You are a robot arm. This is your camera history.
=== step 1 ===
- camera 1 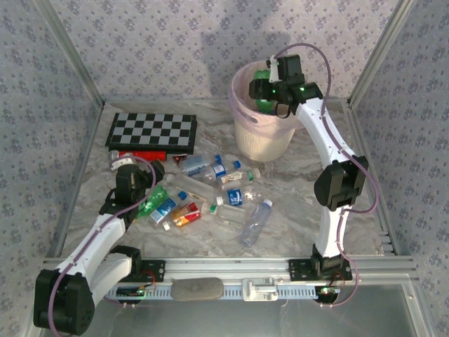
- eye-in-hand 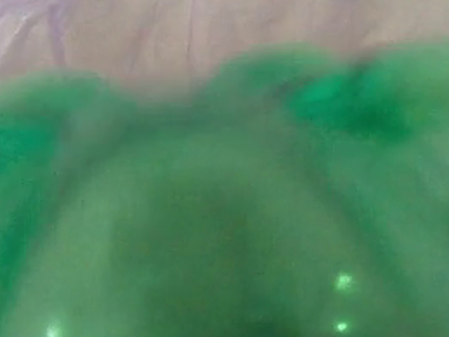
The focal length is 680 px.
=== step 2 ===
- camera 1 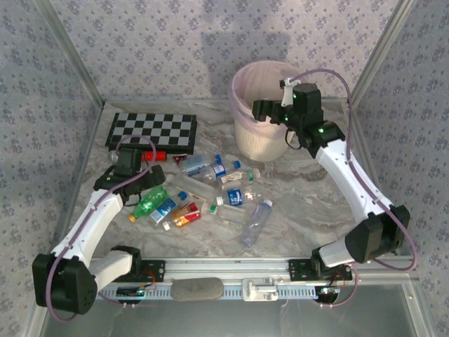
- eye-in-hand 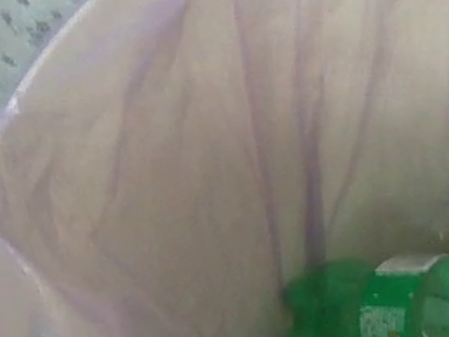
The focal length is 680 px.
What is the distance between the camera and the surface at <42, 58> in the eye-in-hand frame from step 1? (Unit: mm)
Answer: 141
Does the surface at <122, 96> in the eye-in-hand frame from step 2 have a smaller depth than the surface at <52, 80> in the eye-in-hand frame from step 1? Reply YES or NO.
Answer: NO.
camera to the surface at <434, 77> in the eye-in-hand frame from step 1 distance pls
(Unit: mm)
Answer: 175
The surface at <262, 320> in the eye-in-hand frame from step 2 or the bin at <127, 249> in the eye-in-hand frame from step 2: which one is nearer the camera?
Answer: bin at <127, 249> in the eye-in-hand frame from step 2
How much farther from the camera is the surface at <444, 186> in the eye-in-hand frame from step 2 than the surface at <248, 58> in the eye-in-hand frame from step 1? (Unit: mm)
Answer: 176
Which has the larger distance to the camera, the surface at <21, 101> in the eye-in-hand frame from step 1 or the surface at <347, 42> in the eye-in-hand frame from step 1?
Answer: surface at <347, 42> in the eye-in-hand frame from step 1
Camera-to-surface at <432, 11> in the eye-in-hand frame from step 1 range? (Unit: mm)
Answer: 159
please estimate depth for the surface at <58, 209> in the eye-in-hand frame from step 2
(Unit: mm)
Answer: 211
